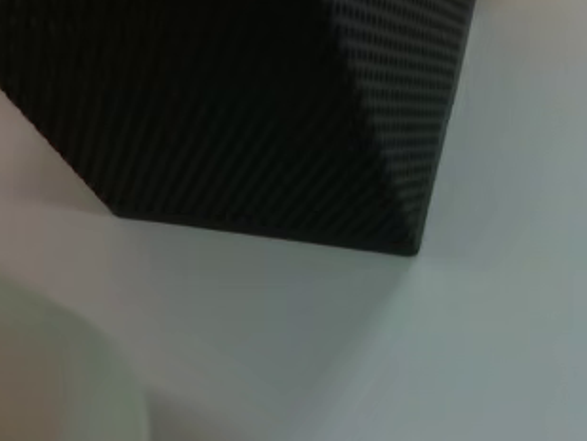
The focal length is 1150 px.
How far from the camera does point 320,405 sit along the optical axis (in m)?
0.235

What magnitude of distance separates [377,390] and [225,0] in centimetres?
9.5

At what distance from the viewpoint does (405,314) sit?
23.9 cm

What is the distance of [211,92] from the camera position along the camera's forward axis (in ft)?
0.647

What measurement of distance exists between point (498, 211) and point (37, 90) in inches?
3.78

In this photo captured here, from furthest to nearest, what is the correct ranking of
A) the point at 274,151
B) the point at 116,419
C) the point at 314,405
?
the point at 314,405, the point at 274,151, the point at 116,419

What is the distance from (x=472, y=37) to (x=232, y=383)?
0.312 feet

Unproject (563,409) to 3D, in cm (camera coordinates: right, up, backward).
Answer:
(5.3, -3.7, -22.3)

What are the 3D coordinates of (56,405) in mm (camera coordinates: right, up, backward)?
(-40, -32, -201)

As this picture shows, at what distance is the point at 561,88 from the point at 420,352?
6.7 centimetres

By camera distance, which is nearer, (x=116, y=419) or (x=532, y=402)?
(x=116, y=419)

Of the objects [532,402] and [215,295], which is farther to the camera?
[215,295]

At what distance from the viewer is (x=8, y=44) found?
7.85 inches

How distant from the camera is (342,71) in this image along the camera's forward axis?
0.181 meters

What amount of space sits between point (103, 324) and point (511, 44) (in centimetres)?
11.0

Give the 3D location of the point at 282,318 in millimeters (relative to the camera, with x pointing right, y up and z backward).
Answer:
(-3, -21, -246)

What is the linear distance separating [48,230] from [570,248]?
0.117 metres

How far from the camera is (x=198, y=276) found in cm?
25.5

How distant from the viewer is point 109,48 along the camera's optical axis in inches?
7.59

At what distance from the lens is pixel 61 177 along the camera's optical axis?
10.78 inches

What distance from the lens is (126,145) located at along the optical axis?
226 millimetres

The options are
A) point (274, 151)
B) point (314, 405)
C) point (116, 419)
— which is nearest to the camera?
point (116, 419)
